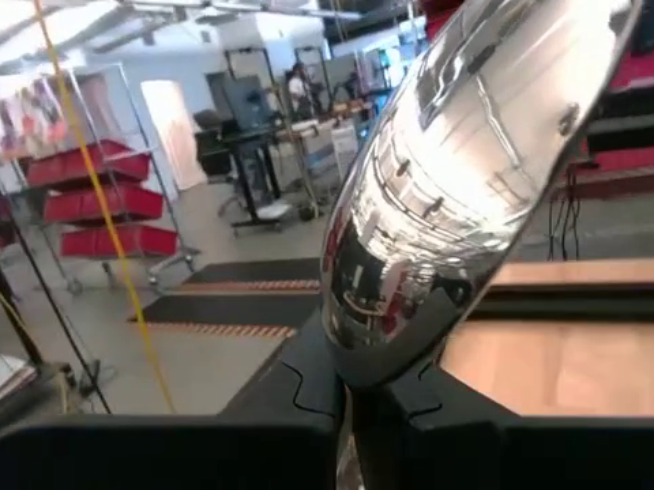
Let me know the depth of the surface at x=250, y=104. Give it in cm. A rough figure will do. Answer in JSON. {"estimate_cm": 398}
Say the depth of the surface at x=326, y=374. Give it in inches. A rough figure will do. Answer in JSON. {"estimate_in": 3}
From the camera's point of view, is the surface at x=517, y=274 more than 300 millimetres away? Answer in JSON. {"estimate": true}
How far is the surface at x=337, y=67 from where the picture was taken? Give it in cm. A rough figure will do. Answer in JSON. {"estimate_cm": 482}
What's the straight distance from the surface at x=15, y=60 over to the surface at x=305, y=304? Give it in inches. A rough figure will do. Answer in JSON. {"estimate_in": 134}
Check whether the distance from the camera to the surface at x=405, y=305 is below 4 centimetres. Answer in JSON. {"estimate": false}
